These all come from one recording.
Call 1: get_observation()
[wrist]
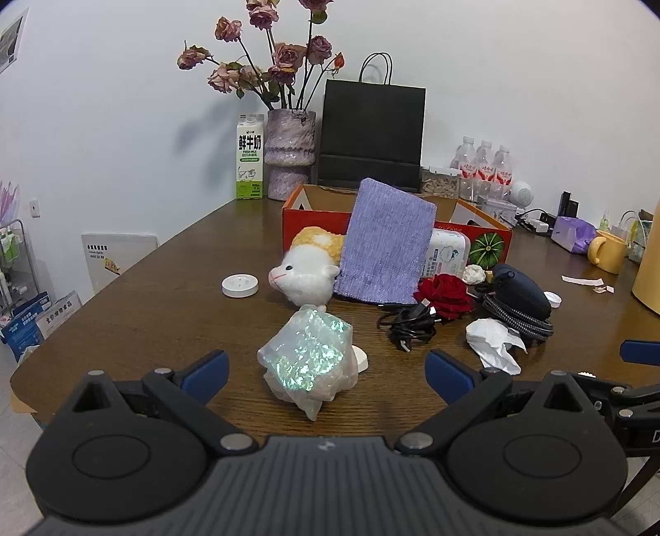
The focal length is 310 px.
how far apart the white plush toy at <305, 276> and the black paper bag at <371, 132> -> 56.3 cm
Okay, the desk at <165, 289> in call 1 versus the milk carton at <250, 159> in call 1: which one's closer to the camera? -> Pretty sure it's the desk.
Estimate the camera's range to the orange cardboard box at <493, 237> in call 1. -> That's 39.6 cm.
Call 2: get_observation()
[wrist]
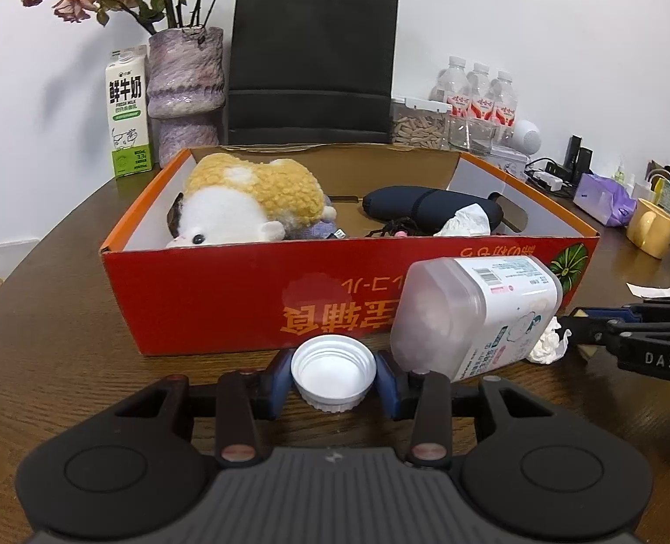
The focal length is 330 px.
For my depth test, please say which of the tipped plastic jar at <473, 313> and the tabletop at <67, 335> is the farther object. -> The tabletop, I'd say.
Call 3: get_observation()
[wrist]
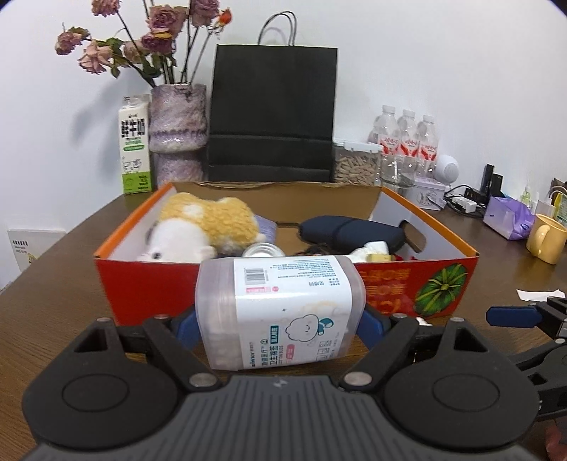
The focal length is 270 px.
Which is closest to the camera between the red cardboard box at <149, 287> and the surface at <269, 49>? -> The red cardboard box at <149, 287> is closer to the camera.
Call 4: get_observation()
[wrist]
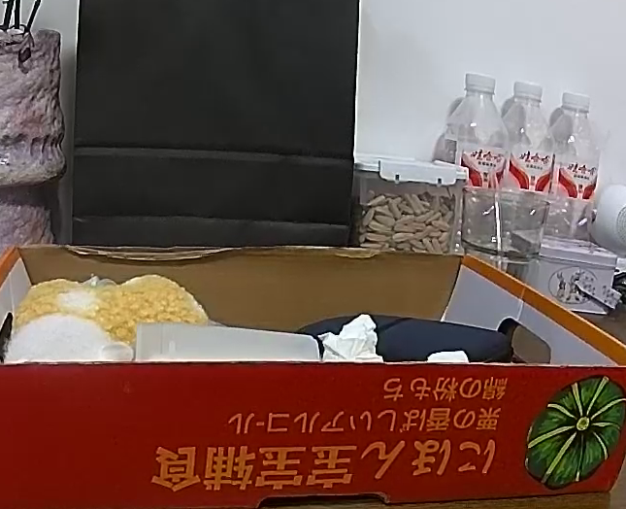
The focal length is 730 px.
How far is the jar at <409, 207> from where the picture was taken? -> The depth is 70.5 cm.
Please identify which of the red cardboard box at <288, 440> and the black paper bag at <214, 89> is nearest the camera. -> The red cardboard box, it seems.
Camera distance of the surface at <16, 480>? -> About 27.1 cm.
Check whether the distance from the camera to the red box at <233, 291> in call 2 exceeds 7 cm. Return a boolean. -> true
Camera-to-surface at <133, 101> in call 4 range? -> It's 64.0 cm away.
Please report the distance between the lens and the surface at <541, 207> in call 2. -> Around 25.6 cm.
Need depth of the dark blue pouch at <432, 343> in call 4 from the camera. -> Roughly 42.3 cm.
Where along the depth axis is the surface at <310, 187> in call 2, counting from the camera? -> The camera is 22.8 cm from the surface at <310, 187> in call 2.
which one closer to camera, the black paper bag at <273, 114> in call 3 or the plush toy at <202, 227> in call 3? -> The plush toy, it seems.
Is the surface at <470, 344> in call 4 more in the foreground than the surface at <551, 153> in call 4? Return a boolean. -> true
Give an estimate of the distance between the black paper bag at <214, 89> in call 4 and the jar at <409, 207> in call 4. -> It comes to 21.4 cm.
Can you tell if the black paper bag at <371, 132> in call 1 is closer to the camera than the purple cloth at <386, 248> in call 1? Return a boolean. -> false
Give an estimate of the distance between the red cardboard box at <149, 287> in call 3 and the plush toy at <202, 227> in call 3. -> It's about 8.0 cm.
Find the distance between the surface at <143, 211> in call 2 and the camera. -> Approximately 17.5 cm.
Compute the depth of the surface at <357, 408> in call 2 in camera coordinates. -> The depth is 15.3 cm.
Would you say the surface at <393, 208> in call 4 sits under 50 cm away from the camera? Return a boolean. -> false
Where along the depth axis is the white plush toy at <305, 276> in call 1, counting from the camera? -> Roughly 29.1 cm from the viewpoint.
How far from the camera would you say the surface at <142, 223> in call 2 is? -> Roughly 16.9 cm.
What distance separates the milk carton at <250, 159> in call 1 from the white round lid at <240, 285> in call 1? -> It comes to 55.0 cm.
